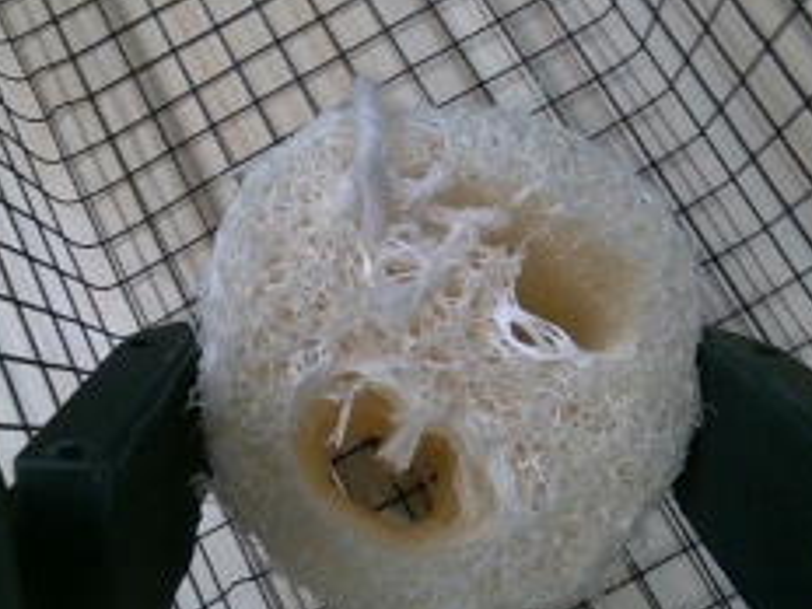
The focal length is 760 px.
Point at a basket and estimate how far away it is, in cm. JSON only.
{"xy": [71, 43], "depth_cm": 20.8}
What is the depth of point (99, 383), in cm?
8.1
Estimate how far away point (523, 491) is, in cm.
7.1
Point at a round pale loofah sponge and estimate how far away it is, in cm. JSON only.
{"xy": [446, 306], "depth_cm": 7.2}
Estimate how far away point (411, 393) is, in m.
0.072
